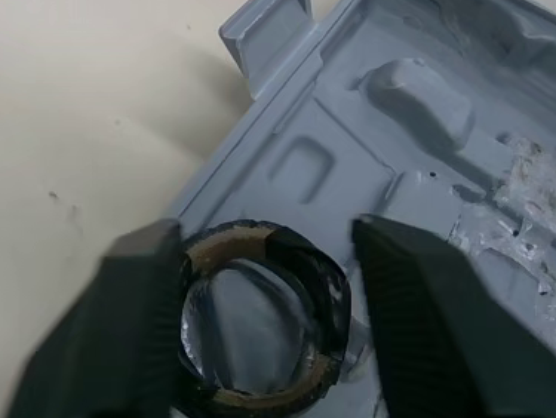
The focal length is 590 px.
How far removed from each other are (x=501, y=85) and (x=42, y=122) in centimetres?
16.0

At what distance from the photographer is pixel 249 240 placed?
0.430 feet

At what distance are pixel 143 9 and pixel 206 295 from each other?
115 millimetres

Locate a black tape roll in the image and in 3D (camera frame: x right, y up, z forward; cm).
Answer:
(255, 326), at (-0.6, -2.7, 13.5)

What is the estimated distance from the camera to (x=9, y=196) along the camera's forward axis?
14.8 centimetres

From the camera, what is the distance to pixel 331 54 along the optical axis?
0.191 meters

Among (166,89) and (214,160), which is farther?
(166,89)

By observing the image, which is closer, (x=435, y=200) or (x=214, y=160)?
(x=214, y=160)

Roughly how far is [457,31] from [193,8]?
101 millimetres

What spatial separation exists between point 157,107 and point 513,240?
11.4cm

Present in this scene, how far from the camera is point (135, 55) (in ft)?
0.609

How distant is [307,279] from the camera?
0.132 m

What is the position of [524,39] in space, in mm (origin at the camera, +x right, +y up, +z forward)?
(89, 62, 217)

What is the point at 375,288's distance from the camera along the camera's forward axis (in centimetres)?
9.2

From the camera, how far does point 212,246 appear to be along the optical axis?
0.424ft

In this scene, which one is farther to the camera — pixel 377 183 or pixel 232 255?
pixel 377 183

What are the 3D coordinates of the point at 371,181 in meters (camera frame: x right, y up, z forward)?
(0.026, 0.008, 0.171)

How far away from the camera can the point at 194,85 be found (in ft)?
0.610
